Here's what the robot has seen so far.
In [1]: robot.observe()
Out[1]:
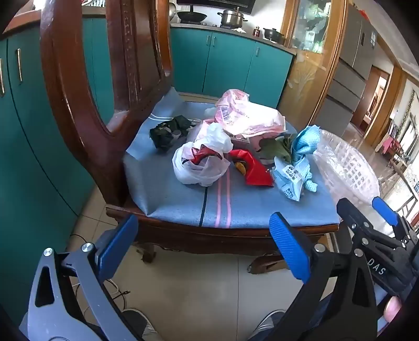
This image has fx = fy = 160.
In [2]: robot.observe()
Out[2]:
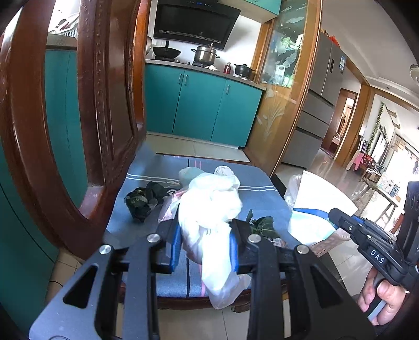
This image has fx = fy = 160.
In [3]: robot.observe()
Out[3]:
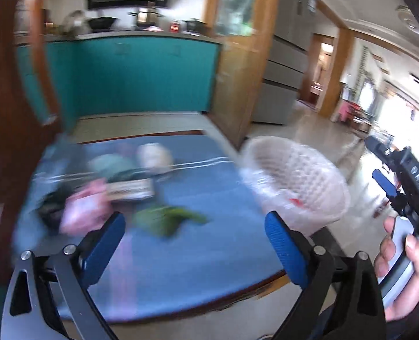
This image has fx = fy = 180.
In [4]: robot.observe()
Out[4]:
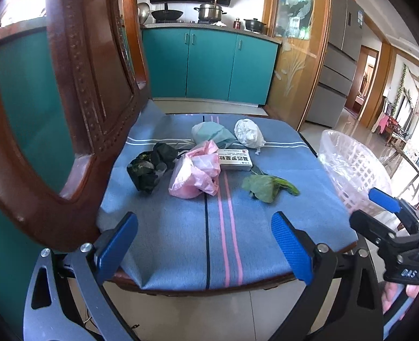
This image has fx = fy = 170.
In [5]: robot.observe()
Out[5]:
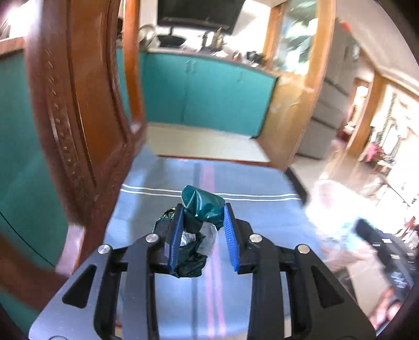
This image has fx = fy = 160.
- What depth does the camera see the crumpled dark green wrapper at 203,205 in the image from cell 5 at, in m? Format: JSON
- {"result_m": 0.106}
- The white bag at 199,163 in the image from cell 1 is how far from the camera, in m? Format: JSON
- {"result_m": 0.214}
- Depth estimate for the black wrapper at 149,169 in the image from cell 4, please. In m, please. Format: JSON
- {"result_m": 0.214}
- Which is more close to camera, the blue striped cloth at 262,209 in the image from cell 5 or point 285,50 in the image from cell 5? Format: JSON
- {"result": "blue striped cloth at 262,209 in the image from cell 5"}
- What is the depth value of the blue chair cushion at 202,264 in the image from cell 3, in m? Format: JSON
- {"result_m": 0.213}
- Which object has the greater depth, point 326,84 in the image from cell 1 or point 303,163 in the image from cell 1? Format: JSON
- {"result": "point 326,84 in the image from cell 1"}
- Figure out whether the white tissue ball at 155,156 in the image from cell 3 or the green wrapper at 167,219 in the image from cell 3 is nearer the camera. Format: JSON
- {"result": "green wrapper"}
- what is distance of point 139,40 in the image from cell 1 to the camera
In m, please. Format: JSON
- {"result_m": 0.198}
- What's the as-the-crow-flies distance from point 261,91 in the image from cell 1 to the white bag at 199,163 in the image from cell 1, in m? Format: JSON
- {"result_m": 1.642}
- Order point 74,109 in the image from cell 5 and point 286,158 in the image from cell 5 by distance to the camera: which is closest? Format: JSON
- {"result": "point 74,109 in the image from cell 5"}
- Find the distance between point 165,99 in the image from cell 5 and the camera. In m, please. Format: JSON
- {"result_m": 1.392}
